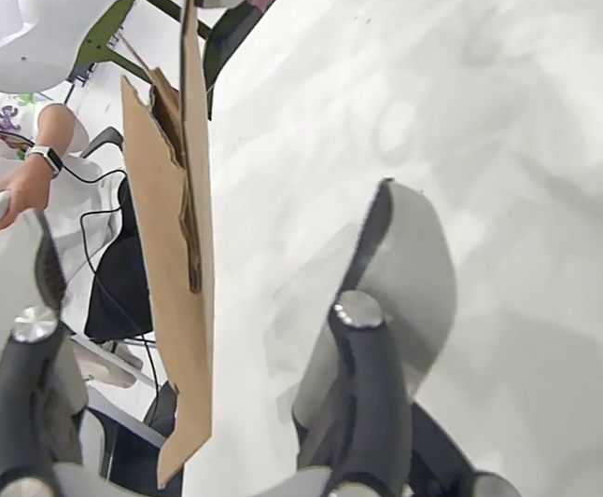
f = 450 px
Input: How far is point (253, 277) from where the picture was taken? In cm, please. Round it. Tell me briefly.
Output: Looking through the camera, point (253, 277) is about 38 cm away.
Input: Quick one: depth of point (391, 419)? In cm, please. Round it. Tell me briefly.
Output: From the viewpoint of this photo, point (391, 419) is 8 cm away.
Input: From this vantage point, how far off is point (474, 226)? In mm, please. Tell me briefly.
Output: Point (474, 226) has a depth from the camera of 239 mm.
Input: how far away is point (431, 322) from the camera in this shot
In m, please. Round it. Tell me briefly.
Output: Along the camera's viewing axis, point (431, 322) is 0.09 m out.
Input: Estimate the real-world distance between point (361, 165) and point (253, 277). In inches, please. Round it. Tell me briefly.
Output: Taking depth into account, point (361, 165) and point (253, 277) are 5 in apart.
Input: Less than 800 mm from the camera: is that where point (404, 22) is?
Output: yes
